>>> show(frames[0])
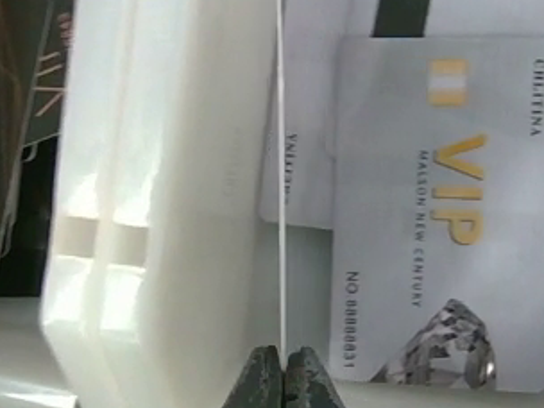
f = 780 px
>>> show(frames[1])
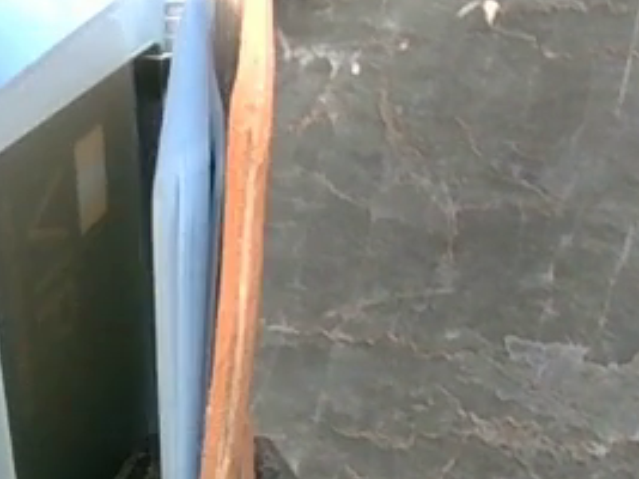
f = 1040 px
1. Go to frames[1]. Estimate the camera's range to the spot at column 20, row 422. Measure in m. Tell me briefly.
0.108m, roughly.
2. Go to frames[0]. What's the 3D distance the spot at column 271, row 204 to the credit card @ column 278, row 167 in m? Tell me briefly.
Straight line: 0.010m.
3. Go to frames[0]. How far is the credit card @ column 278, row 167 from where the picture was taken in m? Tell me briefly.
Depth: 0.199m.
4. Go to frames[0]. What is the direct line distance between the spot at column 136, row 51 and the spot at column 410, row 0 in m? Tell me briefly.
About 0.084m apart.
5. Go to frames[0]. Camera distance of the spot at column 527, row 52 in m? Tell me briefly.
0.186m from the camera.
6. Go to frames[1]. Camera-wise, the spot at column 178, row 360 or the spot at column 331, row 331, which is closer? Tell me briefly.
Looks like the spot at column 178, row 360.
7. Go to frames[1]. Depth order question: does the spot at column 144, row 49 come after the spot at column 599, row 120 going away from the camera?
No.
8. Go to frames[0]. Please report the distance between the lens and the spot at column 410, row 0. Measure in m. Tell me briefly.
0.192m from the camera.
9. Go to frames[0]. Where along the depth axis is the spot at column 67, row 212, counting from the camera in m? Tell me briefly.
0.136m or so.
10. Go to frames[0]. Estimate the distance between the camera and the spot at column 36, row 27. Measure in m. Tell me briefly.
Approximately 0.206m.
